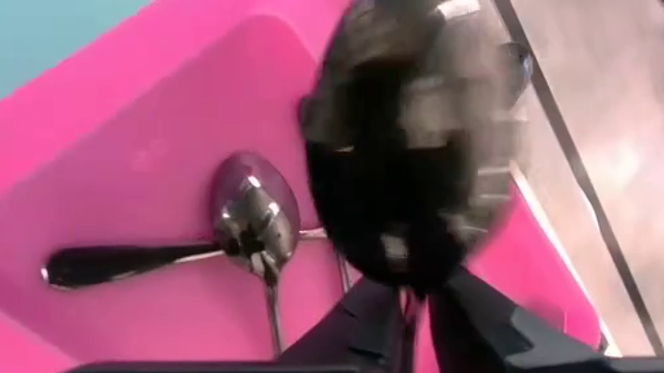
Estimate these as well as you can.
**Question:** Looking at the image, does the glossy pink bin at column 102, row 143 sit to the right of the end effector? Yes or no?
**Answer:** no

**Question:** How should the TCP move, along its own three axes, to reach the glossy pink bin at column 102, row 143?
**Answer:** left: 4.8 in, up: 0.8 in, forward: 2.8 in

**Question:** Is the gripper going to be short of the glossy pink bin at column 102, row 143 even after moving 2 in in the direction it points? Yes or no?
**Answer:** yes

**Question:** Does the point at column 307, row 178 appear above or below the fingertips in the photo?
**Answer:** above

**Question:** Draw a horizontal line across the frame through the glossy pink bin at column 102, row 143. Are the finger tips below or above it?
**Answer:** below

